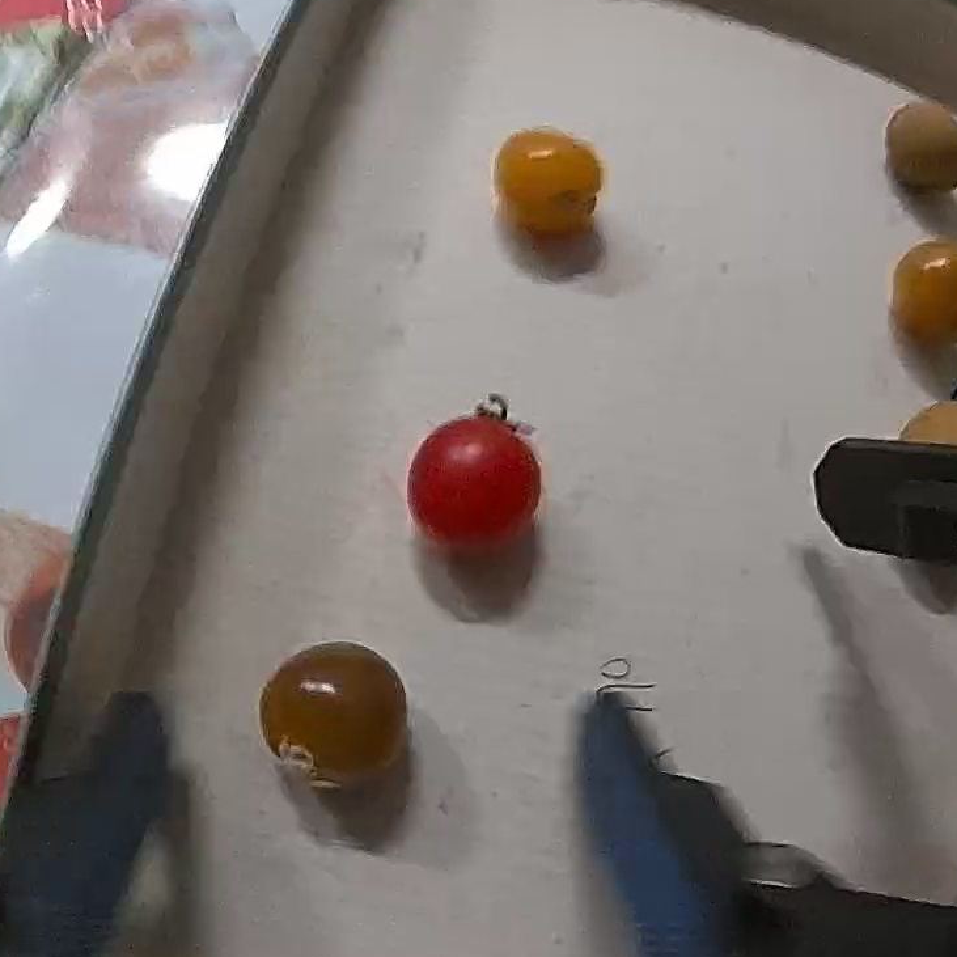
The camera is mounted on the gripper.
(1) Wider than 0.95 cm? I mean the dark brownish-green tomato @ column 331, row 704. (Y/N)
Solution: Y.
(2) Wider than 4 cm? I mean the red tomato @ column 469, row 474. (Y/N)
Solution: N.
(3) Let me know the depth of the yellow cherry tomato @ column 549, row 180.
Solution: 14.4 cm.
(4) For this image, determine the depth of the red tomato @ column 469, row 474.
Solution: I'd say 12.3 cm.
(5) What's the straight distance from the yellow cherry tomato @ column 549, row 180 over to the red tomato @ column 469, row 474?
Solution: The distance is about 6.4 cm.
